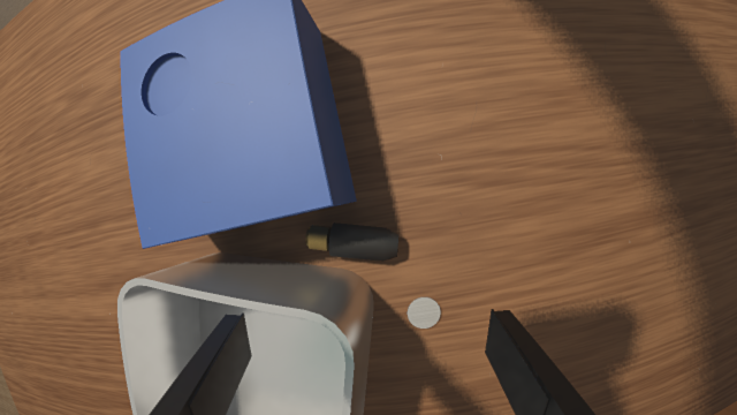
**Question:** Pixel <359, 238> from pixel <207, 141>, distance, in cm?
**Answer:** 9 centimetres

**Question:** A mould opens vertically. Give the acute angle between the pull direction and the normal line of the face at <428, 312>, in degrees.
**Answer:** 0°

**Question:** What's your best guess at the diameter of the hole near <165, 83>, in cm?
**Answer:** 3 centimetres

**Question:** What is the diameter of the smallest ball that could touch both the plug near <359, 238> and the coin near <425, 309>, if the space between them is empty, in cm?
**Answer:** 3 centimetres

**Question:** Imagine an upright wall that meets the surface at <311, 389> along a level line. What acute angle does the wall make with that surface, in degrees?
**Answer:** 90°

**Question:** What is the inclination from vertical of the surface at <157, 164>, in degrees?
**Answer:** 90°

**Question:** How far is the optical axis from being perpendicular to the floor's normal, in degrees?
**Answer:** 83°

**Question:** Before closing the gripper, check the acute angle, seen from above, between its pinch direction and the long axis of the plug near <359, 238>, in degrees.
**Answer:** 6°

